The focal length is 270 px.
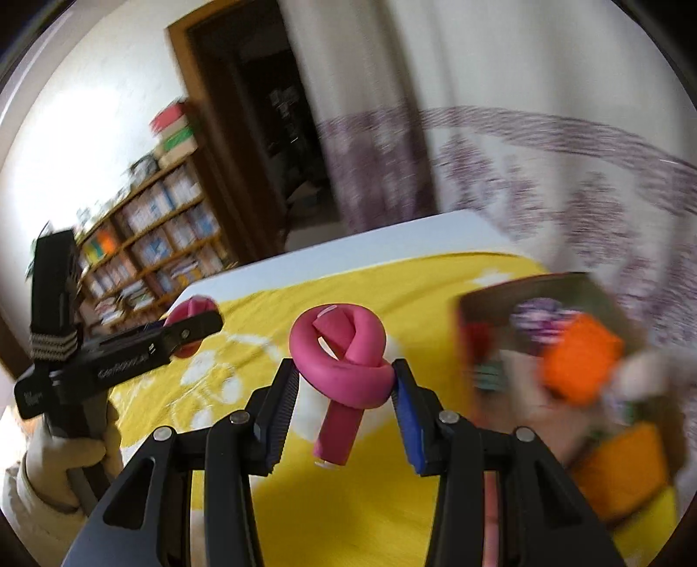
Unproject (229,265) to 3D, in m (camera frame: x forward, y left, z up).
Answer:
(1.601, 0.722, 0.206)

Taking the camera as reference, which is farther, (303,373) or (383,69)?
(383,69)

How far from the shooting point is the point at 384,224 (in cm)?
75.4

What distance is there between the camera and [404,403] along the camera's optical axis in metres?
0.092

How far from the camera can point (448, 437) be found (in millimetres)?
69

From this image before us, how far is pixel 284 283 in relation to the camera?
49.9 cm

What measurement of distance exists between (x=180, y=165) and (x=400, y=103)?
129.5cm

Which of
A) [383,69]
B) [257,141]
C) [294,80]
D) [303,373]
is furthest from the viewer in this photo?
[294,80]

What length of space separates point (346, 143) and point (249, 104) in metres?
2.805

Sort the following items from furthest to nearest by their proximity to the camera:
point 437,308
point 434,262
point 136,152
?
point 136,152
point 434,262
point 437,308

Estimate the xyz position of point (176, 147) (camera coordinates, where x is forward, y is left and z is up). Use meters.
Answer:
(1.118, 0.937, 0.849)

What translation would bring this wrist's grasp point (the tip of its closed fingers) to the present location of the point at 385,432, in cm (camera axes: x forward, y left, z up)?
(8.3, -3.7, -8.2)

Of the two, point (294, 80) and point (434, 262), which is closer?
point (434, 262)

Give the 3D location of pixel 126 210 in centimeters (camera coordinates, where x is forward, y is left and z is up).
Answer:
(128.4, 143.7, 57.9)

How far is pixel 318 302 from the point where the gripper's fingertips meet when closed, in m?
0.283

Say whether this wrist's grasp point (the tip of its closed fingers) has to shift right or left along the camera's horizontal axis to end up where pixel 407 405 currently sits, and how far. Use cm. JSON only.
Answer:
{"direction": "right", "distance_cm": 2.2}

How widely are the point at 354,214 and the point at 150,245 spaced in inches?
59.25

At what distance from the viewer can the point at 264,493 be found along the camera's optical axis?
0.613ft

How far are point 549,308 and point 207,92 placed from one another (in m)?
1.798

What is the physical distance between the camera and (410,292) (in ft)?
1.176

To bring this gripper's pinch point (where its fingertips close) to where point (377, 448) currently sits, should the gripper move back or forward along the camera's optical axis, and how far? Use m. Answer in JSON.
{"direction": "forward", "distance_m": 0.073}

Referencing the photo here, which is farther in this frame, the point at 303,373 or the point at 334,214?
the point at 334,214

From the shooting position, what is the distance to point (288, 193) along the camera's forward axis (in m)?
3.164

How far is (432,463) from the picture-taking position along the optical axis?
0.205 ft

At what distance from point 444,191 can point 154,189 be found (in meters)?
1.598

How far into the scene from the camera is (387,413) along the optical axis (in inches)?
8.94

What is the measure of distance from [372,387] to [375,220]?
700 mm
